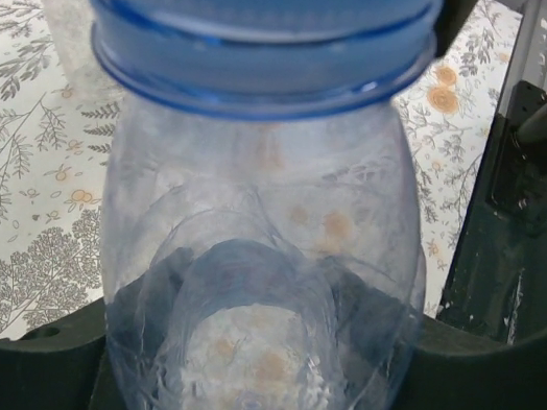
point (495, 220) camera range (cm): 43.0
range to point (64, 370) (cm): 5.1
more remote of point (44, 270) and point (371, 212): point (371, 212)
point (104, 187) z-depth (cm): 34.8
